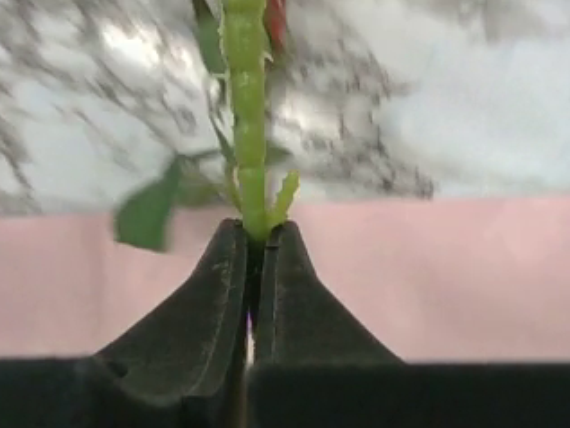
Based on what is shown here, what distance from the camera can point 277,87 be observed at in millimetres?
338

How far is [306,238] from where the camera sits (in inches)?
13.35

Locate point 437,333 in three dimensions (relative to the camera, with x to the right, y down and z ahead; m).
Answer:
(0.071, 0.055, 0.334)

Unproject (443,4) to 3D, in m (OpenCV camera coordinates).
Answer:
(0.075, -0.099, 0.326)

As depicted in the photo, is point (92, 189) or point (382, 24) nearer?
point (382, 24)

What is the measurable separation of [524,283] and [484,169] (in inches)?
2.16

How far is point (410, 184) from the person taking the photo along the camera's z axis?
332 mm

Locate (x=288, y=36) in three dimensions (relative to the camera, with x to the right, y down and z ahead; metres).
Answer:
(0.002, -0.086, 0.336)

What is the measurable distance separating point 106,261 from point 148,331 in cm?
27.1

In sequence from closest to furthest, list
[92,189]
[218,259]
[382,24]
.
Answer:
[218,259]
[382,24]
[92,189]

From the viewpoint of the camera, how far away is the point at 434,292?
33.3 centimetres

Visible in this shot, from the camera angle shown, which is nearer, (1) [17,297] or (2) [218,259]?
(2) [218,259]

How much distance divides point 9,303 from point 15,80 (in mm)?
112

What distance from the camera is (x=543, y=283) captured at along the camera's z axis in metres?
0.327

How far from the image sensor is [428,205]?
1.087ft

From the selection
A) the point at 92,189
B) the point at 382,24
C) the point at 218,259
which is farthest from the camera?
the point at 92,189

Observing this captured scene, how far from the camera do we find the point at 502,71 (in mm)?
324

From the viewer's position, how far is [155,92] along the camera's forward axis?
34.5cm

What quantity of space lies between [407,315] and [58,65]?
0.211 metres

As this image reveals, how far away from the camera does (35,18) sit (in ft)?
1.153

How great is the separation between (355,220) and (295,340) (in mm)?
252

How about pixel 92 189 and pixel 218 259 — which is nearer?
pixel 218 259

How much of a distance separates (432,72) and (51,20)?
19.2cm
